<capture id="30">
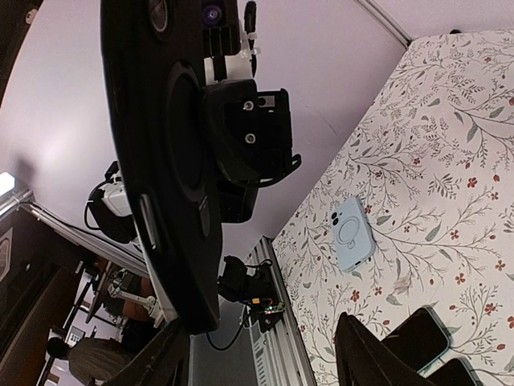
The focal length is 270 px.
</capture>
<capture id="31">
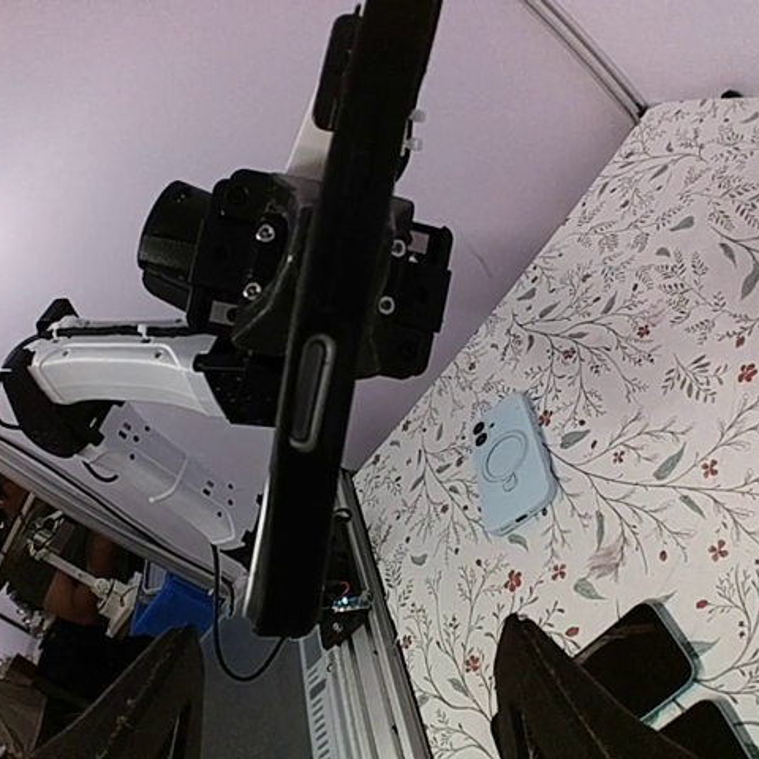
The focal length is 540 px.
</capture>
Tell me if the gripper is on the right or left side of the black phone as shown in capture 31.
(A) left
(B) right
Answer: A
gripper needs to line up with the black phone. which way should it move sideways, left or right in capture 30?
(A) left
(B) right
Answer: B
